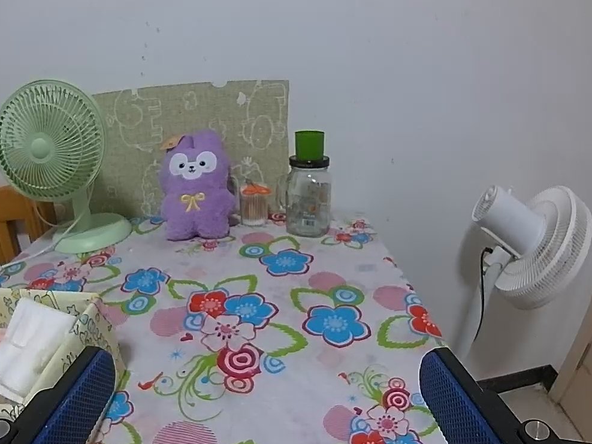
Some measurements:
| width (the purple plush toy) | 5.2 inches |
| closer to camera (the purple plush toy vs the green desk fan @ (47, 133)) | The green desk fan |
